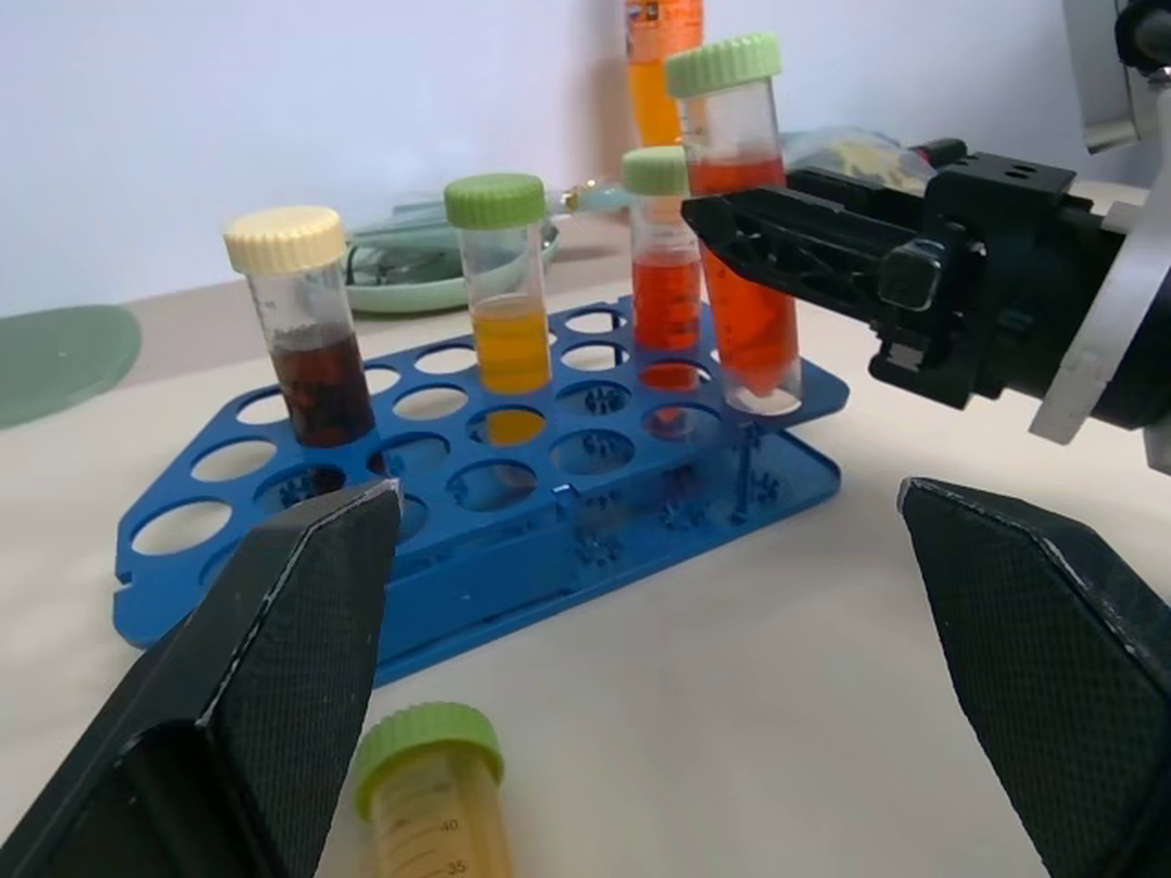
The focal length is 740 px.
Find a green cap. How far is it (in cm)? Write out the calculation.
Location: (734, 63)
Edge pixels: (666, 79), (777, 51)
Span in the image = √((777 − 666)² + (79 − 51)²) = 114 px
Physical span ≈ 3.1 cm
Distance = focal length × physical span / span in the image = 740 × 3.1 / 114 = 20.1 cm
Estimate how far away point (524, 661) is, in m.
0.228
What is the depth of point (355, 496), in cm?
9.1
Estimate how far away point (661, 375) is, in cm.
28.6
